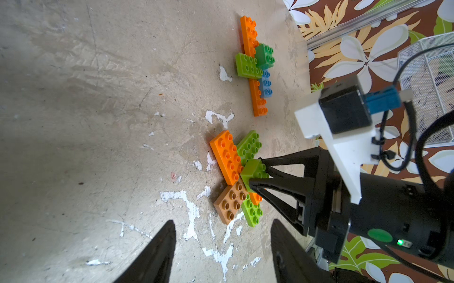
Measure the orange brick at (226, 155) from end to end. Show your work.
True span ≈ 6.5 cm
Edge pixels: (218, 134), (237, 180)
Span in pixels = √((237 − 218)² + (180 − 134)²) = 50 px
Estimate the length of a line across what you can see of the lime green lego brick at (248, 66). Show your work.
True span ≈ 3.7 cm
Edge pixels: (246, 77), (251, 56)
Span in pixels = √((251 − 246)² + (77 − 56)²) = 22 px
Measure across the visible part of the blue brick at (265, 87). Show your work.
True span ≈ 4.2 cm
Edge pixels: (263, 74), (267, 97)
Span in pixels = √((267 − 263)² + (97 − 74)²) = 23 px
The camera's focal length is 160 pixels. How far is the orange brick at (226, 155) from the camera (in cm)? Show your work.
Depth = focal length × true span / span in pixels = 160 × 6.5 / 50 = 20.8 cm
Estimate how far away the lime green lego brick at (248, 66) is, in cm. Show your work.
Depth = focal length × true span / span in pixels = 160 × 3.7 / 22 = 26.9 cm
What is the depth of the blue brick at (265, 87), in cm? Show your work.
Depth = focal length × true span / span in pixels = 160 × 4.2 / 23 = 29.2 cm
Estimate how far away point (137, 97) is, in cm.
14.8
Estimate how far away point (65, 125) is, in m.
0.111
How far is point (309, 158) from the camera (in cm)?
18.8
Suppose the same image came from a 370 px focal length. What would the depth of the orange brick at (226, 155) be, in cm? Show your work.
Depth = focal length × true span / span in pixels = 370 × 6.5 / 50 = 48.1 cm
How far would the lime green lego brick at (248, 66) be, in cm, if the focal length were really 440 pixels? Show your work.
Depth = focal length × true span / span in pixels = 440 × 3.7 / 22 = 74.0 cm
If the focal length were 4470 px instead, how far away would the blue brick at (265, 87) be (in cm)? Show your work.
Depth = focal length × true span / span in pixels = 4470 × 4.2 / 23 = 816.3 cm
